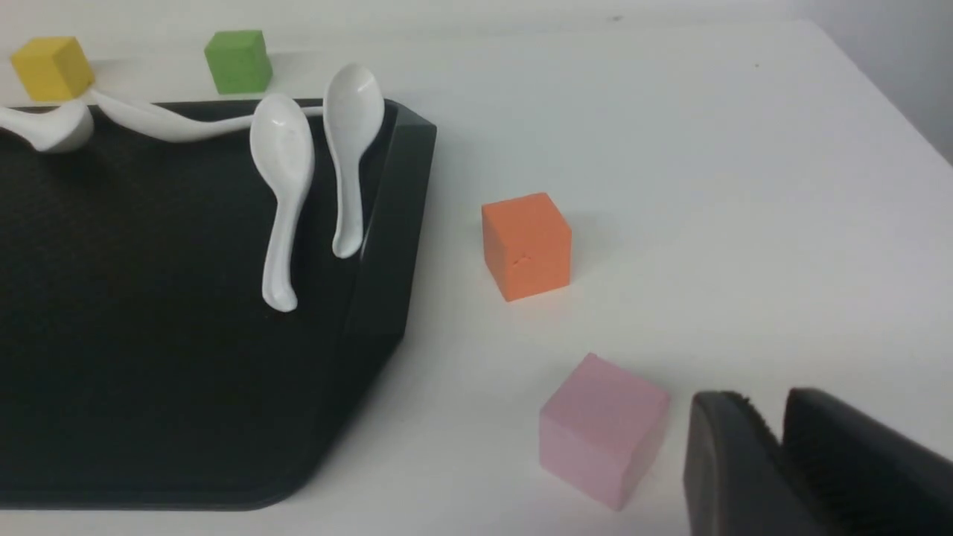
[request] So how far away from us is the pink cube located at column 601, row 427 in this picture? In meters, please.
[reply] Roughly 0.223 m.
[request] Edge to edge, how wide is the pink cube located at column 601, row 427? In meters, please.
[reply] Just about 0.044 m.
